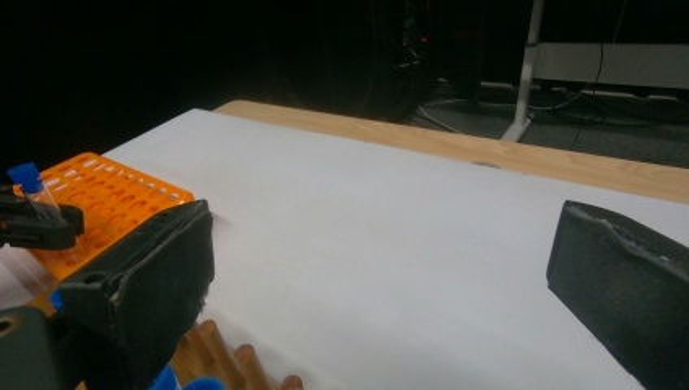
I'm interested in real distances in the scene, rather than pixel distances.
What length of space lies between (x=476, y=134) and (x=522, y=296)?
158.7 cm

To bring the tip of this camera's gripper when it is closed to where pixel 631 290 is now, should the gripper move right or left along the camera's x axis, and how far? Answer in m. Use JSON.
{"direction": "right", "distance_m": 0.044}

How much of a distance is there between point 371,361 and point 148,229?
0.20 meters

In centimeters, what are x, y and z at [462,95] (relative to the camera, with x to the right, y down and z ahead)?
(69.8, -58.7, 207.7)

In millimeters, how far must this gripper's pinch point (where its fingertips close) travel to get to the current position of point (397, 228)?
230

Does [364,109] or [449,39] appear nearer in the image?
[364,109]

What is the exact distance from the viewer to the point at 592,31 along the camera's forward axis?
1.54 metres

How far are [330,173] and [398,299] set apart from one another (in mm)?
202

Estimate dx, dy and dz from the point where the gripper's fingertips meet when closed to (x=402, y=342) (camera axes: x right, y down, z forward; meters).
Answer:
(0.032, 0.096, 0.132)

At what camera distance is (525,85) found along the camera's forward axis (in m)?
1.53

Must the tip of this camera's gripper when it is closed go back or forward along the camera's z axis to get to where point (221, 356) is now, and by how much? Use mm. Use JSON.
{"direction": "forward", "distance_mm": 87}

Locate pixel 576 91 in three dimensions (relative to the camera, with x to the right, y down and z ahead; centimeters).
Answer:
(121.0, -53.6, 182.7)

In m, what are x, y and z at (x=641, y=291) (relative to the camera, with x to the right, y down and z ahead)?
(0.053, 0.017, 0.063)

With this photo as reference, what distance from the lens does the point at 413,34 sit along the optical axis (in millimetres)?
1963

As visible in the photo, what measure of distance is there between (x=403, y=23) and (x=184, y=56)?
1.18 m

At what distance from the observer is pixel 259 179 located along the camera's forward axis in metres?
0.45

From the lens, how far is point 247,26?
1495 mm

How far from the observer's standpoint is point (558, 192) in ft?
1.13

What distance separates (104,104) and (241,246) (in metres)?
0.93

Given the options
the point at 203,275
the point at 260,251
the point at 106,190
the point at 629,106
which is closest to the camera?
the point at 203,275

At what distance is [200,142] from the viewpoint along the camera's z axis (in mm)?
560

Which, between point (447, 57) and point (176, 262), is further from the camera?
point (447, 57)

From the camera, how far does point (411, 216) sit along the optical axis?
1.139 feet

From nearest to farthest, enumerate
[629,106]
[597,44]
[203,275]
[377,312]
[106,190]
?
[203,275] → [377,312] → [106,190] → [597,44] → [629,106]

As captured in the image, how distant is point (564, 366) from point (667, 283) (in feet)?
0.66

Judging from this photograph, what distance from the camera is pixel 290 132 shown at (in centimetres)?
54.3

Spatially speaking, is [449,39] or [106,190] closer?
[106,190]
